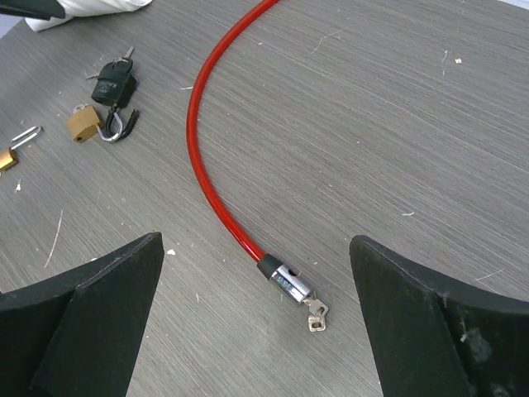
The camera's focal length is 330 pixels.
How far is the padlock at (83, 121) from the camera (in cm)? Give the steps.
Real span ≈ 4.9 cm
Edges: (69, 129), (99, 114)
Span in pixels = sqrt((99 - 69)^2 + (129 - 114)^2) = 34 px
Distance = focal length * real span / span in pixels = 330 * 4.9 / 34 = 47.6 cm
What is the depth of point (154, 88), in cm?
48.8
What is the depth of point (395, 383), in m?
0.100
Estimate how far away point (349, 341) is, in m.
0.318
